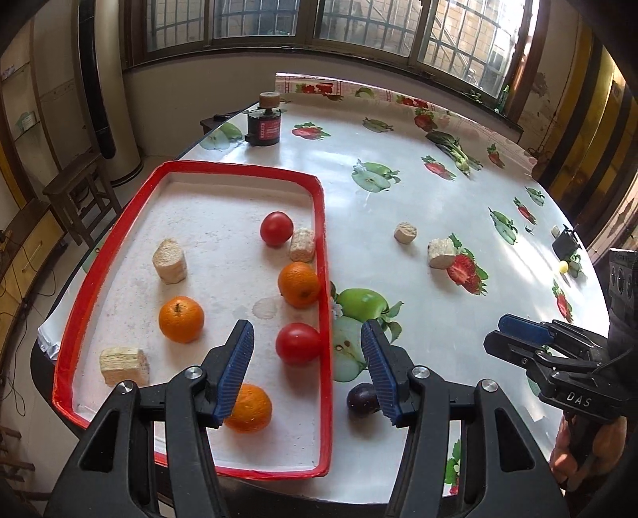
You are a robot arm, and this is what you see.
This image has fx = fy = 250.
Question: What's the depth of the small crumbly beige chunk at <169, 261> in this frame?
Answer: 17.7 cm.

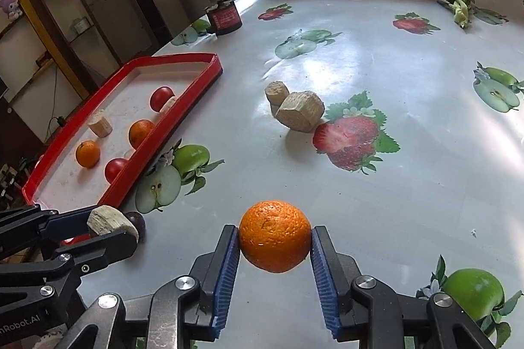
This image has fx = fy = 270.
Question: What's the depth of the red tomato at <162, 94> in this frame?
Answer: 30.4 cm.

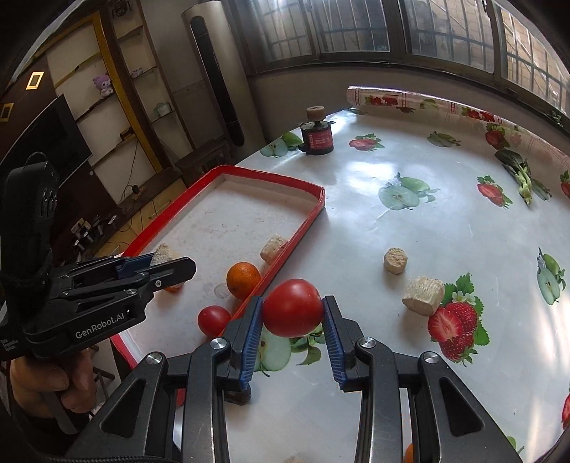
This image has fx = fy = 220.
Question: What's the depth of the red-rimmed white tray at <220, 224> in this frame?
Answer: 29.8 cm.

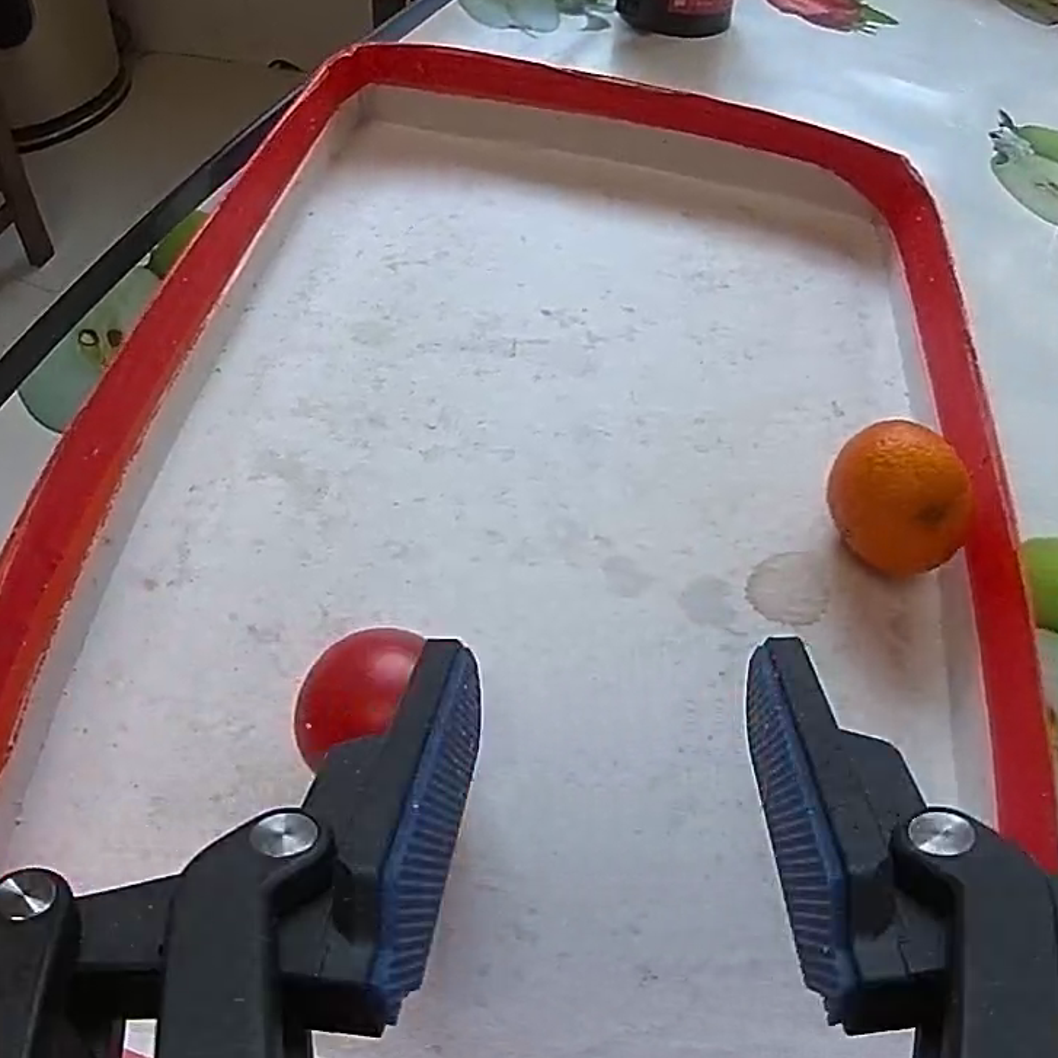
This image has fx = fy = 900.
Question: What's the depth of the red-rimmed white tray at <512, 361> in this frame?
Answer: 24.0 cm.

